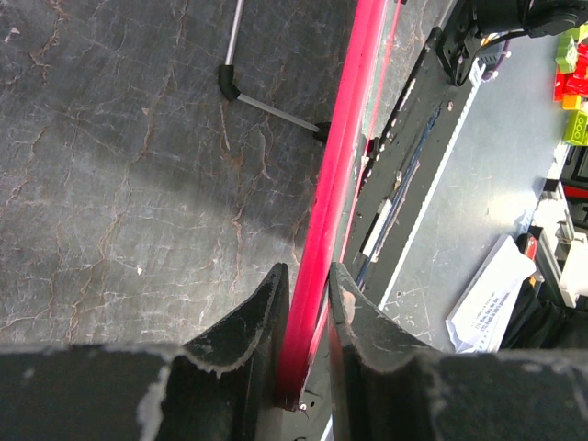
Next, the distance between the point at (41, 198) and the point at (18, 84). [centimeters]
6.2 cm

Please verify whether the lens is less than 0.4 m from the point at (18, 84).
yes

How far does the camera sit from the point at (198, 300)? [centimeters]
31.0 cm

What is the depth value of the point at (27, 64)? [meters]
0.216 m

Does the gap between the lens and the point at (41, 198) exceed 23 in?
no

